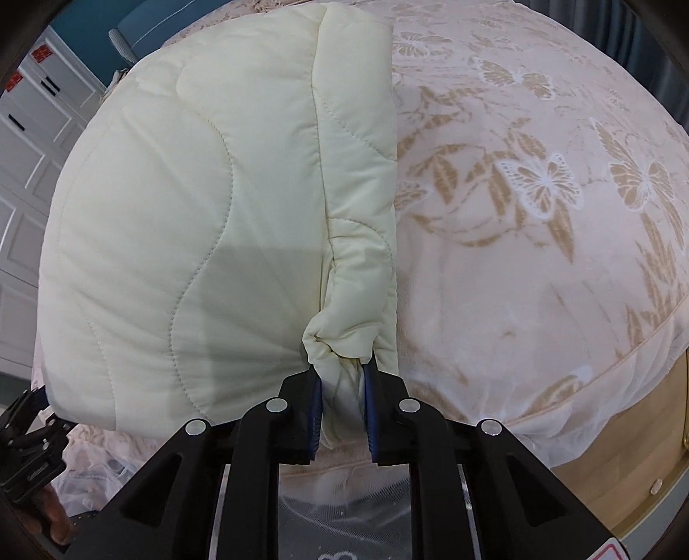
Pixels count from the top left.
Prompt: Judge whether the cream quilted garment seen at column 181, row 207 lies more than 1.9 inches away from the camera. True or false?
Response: true

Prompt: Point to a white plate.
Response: not in frame

